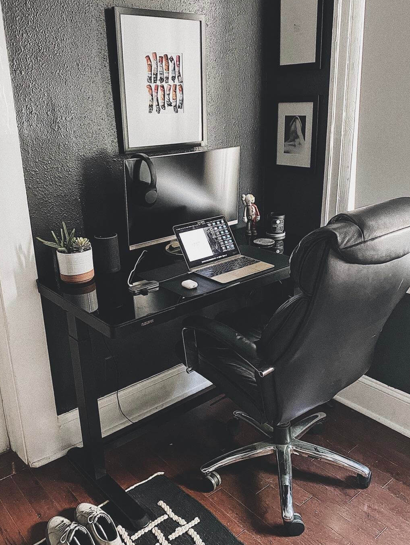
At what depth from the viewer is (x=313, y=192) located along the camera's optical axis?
2495mm

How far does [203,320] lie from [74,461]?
2.84ft

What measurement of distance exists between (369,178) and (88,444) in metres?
1.66

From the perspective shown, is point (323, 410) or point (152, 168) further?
point (323, 410)

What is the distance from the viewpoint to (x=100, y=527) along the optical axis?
1.72 meters

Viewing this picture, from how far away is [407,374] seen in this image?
2277 millimetres

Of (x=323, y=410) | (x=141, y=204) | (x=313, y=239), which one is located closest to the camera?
(x=313, y=239)

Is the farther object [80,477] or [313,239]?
[80,477]

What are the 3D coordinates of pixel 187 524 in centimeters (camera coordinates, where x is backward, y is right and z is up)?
(-182, -6, -90)

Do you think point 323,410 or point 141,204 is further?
point 323,410

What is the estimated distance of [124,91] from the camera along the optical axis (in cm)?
203

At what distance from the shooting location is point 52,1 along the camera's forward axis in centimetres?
180

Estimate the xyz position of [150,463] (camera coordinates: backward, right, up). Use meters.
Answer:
(-2.15, -0.23, -0.80)

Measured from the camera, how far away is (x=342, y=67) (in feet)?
7.30

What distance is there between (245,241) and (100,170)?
0.77m

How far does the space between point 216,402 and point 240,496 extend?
562 mm

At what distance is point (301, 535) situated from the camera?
1.78 meters

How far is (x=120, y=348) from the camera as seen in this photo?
2.30m

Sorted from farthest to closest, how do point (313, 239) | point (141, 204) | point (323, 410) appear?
point (323, 410) > point (141, 204) > point (313, 239)

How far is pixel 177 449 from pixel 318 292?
1160mm

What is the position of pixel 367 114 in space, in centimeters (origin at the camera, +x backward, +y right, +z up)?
(-224, 72, 70)

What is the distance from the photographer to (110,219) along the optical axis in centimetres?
214

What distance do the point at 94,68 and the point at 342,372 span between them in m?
1.46
